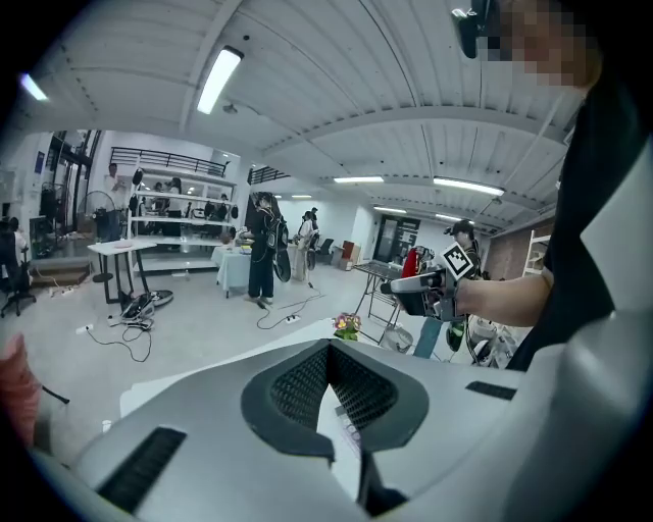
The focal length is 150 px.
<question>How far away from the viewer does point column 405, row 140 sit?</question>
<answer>1.92 metres</answer>
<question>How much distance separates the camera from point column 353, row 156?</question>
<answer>2.90 metres</answer>
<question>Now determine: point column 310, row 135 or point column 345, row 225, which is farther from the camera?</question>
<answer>point column 345, row 225</answer>
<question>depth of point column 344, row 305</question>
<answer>2.71 metres</answer>
